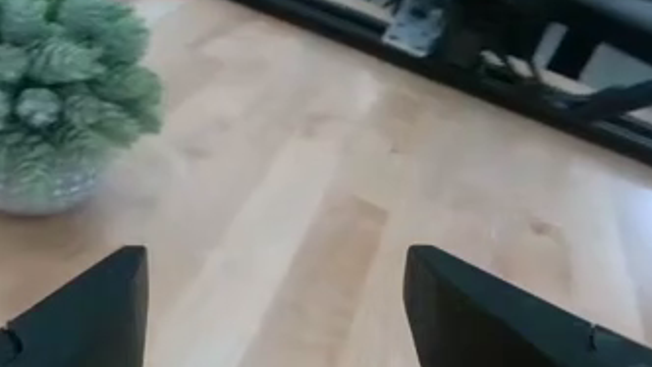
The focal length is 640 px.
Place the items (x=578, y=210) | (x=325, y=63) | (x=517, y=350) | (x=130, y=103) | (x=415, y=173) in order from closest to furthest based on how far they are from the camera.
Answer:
(x=517, y=350), (x=130, y=103), (x=415, y=173), (x=578, y=210), (x=325, y=63)

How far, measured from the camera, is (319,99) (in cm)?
60.3

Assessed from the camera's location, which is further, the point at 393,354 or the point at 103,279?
the point at 393,354

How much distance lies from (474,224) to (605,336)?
1.459 ft

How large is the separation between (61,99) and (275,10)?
1.537 feet

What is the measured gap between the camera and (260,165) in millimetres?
484

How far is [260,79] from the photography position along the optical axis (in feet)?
1.96

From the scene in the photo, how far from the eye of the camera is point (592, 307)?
0.48 m

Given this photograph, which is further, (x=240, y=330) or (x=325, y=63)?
(x=325, y=63)

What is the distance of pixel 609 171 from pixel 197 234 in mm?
451

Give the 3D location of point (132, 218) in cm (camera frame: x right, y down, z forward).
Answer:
(-12.2, 2.2, 38.9)

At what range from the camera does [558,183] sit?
617mm

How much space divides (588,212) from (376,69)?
0.829 ft

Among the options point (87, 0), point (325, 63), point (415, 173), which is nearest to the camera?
point (87, 0)

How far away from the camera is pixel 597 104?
716 millimetres

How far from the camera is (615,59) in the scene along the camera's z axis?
3.338 feet

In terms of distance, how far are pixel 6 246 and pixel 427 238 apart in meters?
0.29

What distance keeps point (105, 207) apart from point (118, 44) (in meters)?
0.12

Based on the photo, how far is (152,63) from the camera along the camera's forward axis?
0.56 m

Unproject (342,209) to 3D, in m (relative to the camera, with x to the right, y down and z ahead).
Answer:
(0.010, 0.018, 0.474)

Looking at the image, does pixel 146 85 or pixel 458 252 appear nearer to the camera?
pixel 146 85

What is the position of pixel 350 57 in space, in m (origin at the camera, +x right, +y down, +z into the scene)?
(0.024, -0.138, 0.705)

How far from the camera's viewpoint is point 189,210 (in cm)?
41.4
